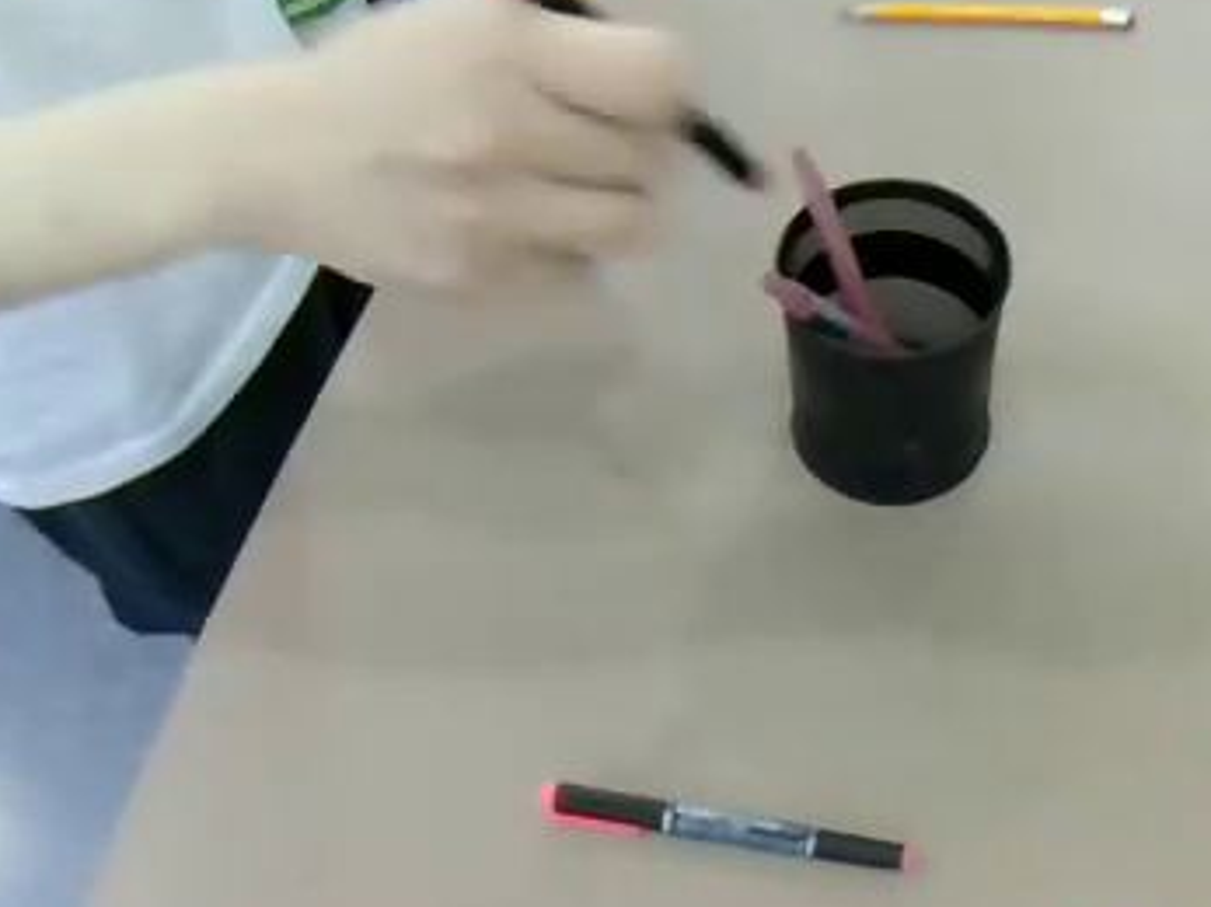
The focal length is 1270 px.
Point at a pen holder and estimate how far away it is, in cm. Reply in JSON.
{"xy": [891, 423], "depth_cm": 45.4}
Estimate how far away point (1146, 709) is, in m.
0.46
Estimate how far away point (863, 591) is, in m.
0.49
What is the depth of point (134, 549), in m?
0.77
